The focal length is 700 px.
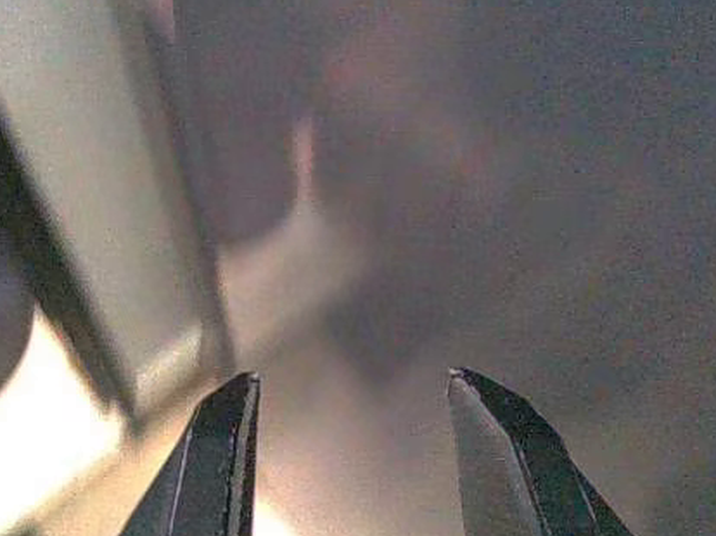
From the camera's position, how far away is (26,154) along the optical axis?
56.8 centimetres

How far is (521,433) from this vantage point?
0.089m

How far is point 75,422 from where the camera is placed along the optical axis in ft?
2.839

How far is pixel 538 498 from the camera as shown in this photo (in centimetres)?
7.9

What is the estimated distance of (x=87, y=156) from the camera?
61.6cm

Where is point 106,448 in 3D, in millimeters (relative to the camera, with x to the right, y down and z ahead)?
(-324, 233, 855)

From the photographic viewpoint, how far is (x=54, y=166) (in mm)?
596

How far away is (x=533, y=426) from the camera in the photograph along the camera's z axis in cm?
9.1

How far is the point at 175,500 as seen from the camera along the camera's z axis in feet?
0.248

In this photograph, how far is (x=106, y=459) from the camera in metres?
0.848

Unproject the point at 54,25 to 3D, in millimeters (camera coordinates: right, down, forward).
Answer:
(-233, -187, 519)
